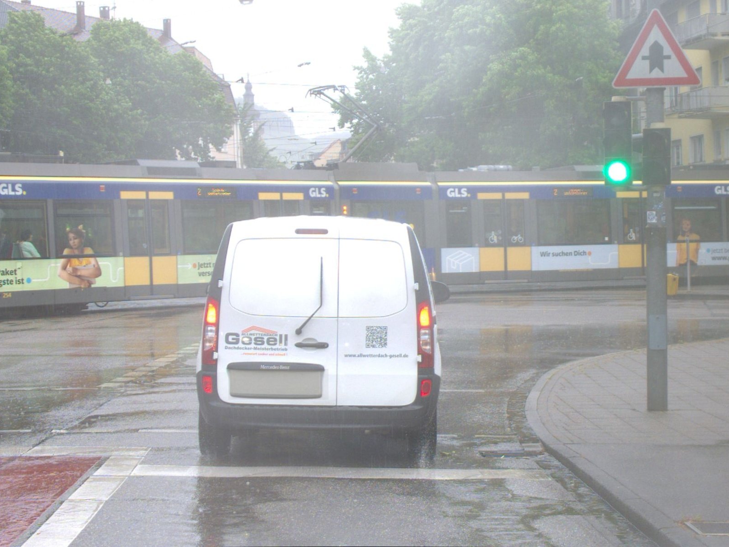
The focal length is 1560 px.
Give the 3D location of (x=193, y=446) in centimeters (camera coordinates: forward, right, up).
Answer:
(1072, -117, -118)

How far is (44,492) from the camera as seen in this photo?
965 centimetres

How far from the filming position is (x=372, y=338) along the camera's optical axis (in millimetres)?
10701

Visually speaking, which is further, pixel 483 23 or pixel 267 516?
pixel 483 23

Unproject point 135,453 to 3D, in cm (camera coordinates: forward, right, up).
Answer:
(1122, -165, -128)

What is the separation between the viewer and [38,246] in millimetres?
32738

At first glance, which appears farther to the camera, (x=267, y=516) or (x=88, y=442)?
(x=88, y=442)

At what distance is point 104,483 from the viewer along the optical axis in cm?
1021

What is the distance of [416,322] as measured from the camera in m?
10.7

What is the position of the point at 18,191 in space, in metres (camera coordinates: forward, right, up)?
(32.52, -7.23, 1.71)

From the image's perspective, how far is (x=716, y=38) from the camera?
11.8 metres

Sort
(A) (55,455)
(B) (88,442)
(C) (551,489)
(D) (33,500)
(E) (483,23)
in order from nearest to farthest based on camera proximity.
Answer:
(D) (33,500), (C) (551,489), (A) (55,455), (B) (88,442), (E) (483,23)

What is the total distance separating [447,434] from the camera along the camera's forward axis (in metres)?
10.7

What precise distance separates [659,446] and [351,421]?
2817 mm

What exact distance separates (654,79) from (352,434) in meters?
5.75

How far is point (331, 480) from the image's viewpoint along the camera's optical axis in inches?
420

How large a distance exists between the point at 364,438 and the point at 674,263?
112 feet

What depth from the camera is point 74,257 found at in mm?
33364

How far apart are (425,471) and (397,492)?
62 cm

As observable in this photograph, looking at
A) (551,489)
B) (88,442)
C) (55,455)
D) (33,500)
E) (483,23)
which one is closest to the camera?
(33,500)

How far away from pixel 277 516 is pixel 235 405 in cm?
80

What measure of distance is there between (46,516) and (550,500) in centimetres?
317

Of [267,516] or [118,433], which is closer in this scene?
[267,516]
